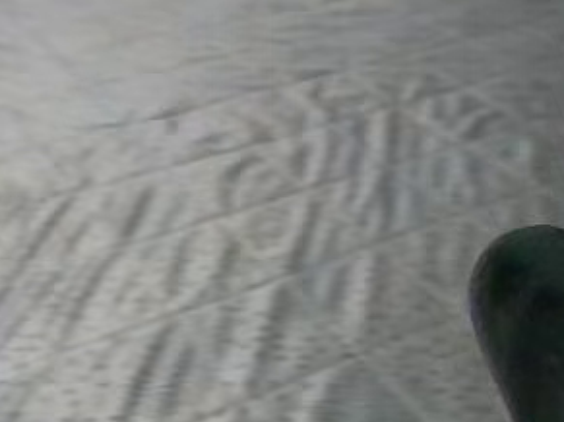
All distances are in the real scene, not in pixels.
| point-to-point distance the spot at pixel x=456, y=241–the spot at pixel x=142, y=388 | 30 centimeters |
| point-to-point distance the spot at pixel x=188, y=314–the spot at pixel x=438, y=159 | 32 centimeters |
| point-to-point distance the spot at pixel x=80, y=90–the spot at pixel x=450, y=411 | 55 centimeters |
